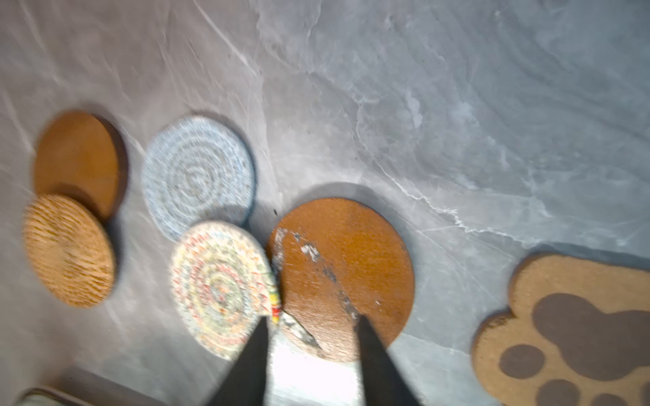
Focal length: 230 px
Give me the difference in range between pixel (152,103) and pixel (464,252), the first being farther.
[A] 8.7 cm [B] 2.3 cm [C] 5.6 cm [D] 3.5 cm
[C] 5.6 cm
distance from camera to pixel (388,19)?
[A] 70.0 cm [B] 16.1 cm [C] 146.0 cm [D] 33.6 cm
[B] 16.1 cm
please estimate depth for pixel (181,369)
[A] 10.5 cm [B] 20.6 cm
[B] 20.6 cm
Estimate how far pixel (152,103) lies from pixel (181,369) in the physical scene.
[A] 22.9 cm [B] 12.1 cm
[A] 22.9 cm
